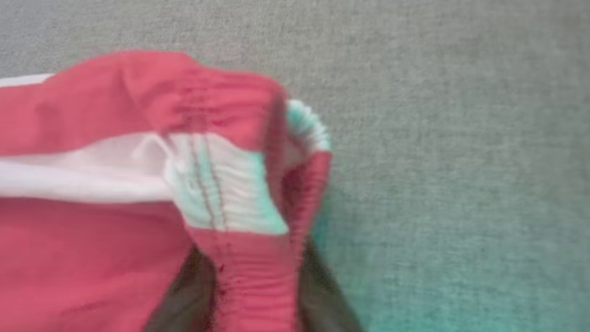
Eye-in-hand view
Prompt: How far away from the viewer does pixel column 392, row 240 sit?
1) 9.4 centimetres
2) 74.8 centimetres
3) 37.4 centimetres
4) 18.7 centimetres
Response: 1)

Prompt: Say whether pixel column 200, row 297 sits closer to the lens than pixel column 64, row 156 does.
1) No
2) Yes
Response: 2)

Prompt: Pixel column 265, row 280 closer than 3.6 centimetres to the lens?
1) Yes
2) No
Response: 2)

